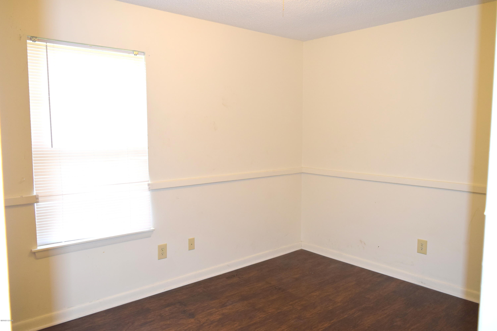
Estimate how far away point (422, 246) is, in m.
3.45
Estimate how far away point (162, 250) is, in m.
3.32
